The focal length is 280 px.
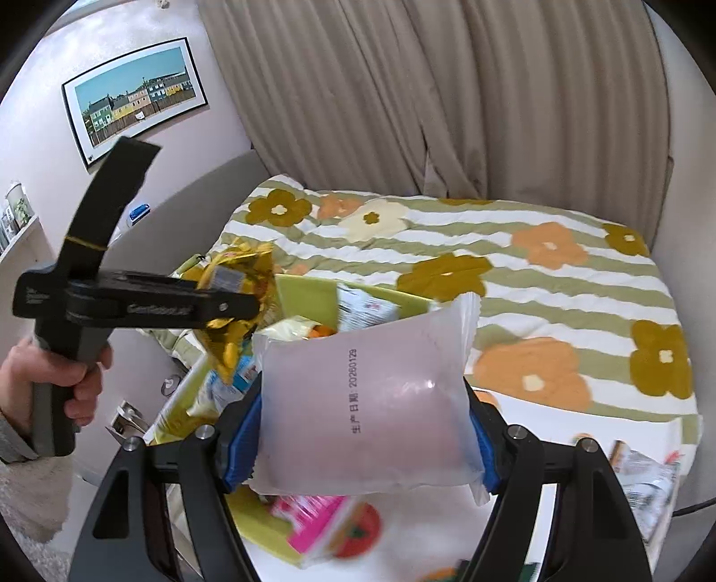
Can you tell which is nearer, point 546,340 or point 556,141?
point 546,340

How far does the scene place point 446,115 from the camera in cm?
87.3

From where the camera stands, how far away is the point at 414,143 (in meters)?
1.017

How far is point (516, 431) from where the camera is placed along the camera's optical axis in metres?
0.078

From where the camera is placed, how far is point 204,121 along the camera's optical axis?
3.470 ft

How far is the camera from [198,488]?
0.054m

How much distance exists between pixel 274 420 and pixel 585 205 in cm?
131.3

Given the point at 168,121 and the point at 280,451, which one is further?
the point at 168,121

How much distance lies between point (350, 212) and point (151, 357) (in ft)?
3.435

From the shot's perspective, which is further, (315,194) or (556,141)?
(315,194)

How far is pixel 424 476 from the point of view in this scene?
91 mm

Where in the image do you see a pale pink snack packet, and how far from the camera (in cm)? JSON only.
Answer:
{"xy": [366, 398], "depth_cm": 10.3}

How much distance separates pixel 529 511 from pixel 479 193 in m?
1.225

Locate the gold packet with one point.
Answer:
[241, 273]

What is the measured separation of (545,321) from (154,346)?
4.461 feet

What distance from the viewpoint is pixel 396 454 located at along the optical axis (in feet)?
0.310

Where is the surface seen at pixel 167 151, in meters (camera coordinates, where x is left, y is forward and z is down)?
(0.911, 0.922, -0.722)

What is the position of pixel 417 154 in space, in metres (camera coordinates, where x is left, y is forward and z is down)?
(-0.251, 1.045, -0.642)

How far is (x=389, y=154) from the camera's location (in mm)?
1128
